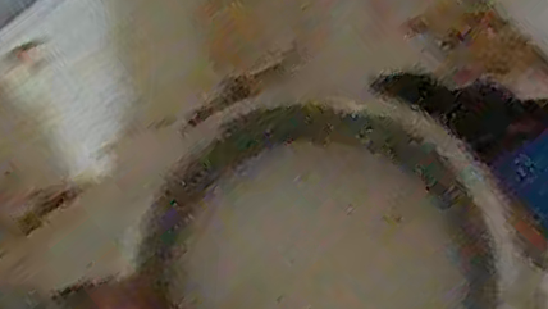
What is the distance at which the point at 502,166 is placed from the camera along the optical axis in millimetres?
722

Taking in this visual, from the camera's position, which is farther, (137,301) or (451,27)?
(451,27)

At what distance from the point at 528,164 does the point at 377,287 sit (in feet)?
0.641

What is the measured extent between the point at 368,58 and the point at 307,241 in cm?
21.3

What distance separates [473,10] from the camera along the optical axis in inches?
30.05

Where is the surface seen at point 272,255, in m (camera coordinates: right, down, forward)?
(-0.002, 0.096, 0.698)

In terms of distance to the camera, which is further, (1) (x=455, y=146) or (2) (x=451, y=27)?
(2) (x=451, y=27)

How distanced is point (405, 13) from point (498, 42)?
0.329ft

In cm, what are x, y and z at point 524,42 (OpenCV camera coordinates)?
(25.6, -11.4, 75.1)

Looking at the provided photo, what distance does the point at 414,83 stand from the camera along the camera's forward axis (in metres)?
0.725

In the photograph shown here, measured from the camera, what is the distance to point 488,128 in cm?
72.5

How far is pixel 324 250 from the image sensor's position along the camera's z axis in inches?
27.19

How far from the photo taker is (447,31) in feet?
2.497

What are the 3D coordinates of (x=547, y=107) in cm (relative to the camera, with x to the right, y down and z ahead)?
(28.0, -4.9, 74.9)

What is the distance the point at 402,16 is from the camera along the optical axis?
76.2 cm

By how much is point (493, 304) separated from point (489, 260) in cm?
4.2

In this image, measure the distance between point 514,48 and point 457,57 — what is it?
0.057m

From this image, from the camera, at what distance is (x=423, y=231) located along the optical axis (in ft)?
2.169

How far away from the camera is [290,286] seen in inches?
27.54

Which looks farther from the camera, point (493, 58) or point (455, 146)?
point (493, 58)

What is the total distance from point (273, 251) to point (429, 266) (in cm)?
14.7
